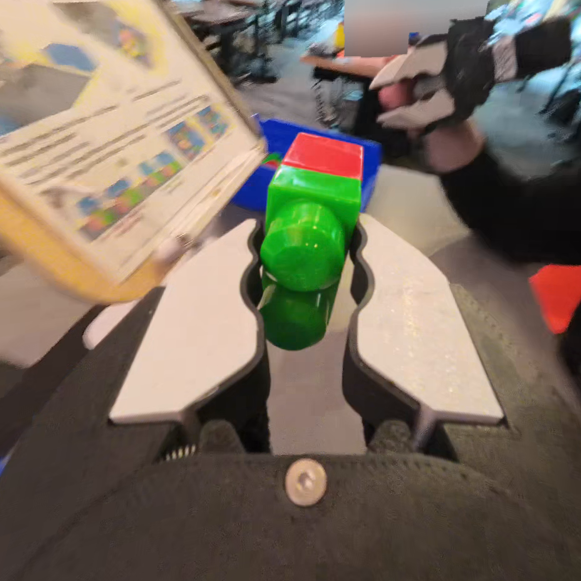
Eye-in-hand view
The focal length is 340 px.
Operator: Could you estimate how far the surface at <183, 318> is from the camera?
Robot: Somewhere near 3.3 inches.
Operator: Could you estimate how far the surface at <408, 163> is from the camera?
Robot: Somewhere near 99.1 inches.
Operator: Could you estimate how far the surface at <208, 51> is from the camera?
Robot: Somewhere near 160.6 inches.
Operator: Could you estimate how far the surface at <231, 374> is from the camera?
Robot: Somewhere near 2.8 inches.
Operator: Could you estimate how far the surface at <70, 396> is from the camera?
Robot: Somewhere near 2.8 inches.
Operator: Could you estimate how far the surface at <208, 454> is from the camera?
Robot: Somewhere near 2.3 inches.
